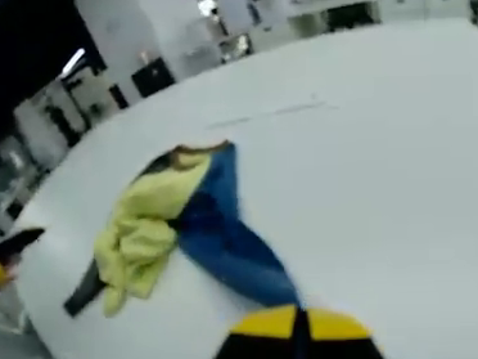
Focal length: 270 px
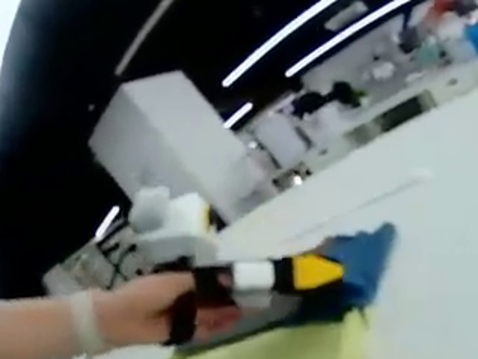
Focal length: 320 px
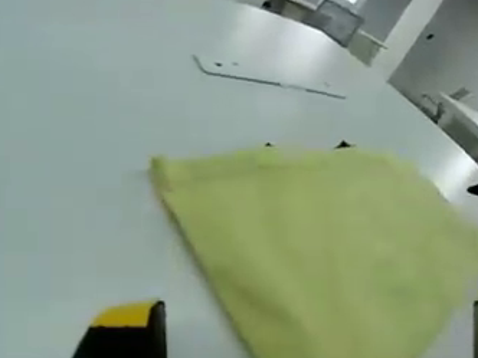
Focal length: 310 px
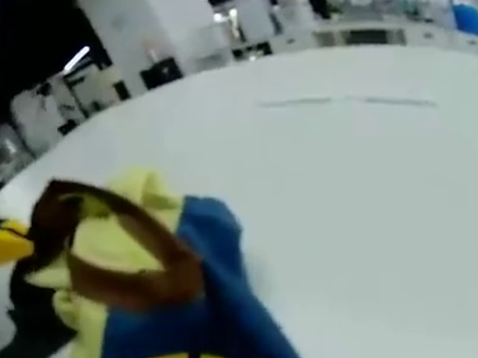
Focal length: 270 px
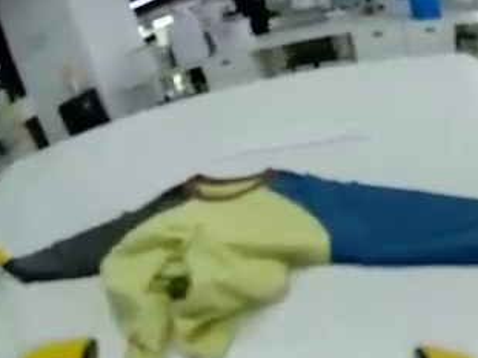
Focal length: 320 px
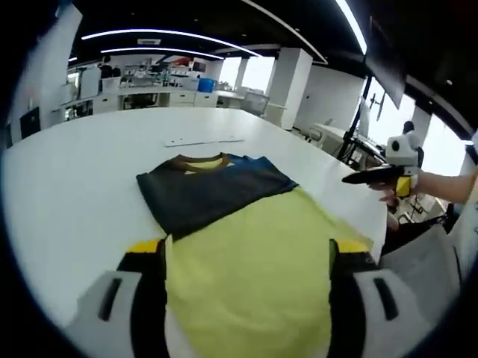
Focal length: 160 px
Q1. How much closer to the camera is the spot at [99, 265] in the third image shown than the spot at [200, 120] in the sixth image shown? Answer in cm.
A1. 55.4 centimeters

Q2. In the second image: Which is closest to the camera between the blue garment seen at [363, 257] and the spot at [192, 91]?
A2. the blue garment seen at [363, 257]

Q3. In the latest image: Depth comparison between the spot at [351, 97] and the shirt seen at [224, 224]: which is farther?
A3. the spot at [351, 97]

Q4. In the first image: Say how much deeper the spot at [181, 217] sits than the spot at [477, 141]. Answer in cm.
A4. 13.6 centimeters

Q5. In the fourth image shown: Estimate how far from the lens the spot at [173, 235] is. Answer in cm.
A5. 13.6 centimeters

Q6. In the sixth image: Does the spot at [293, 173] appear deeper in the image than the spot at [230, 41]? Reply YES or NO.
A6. NO

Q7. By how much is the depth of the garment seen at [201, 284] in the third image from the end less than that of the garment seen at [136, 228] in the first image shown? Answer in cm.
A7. 22.3 centimeters

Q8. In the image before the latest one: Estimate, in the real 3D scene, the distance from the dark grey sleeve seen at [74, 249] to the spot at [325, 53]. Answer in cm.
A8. 324.4 centimeters

